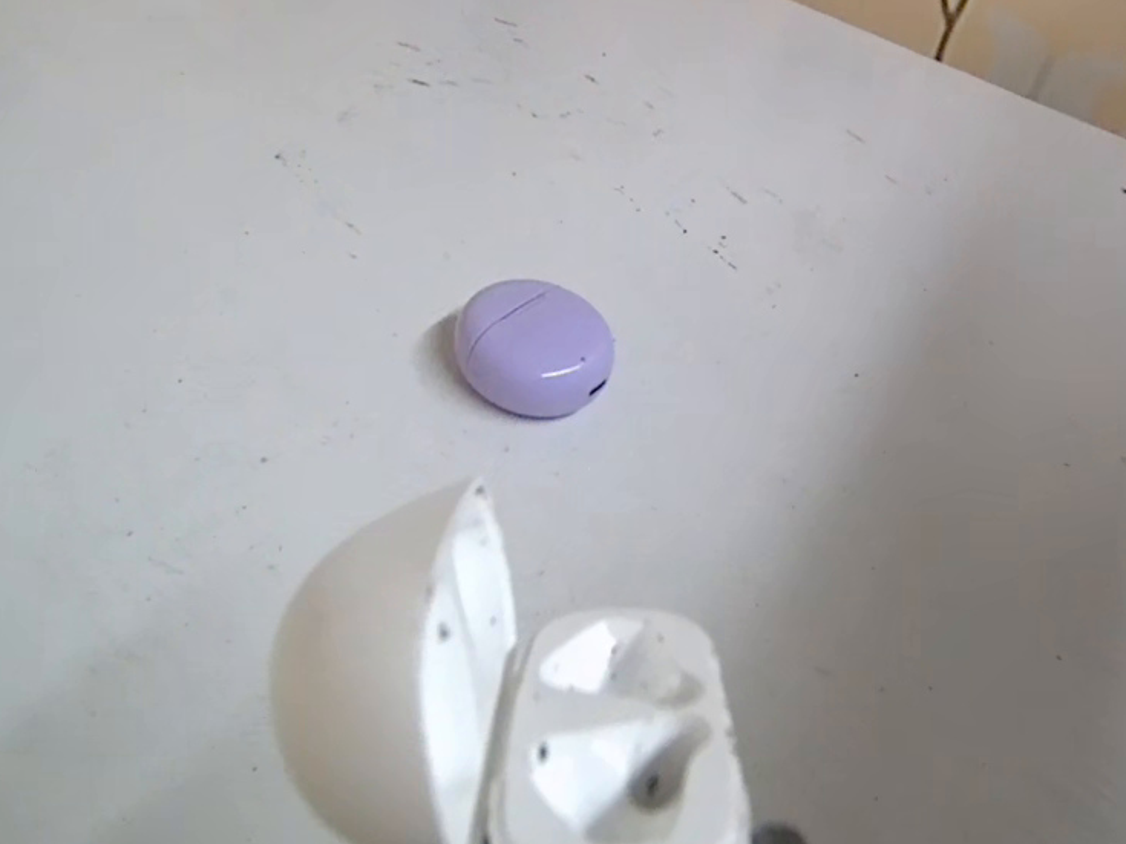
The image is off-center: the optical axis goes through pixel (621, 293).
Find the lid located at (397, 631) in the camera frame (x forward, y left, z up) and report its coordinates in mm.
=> (83, 18, -25)
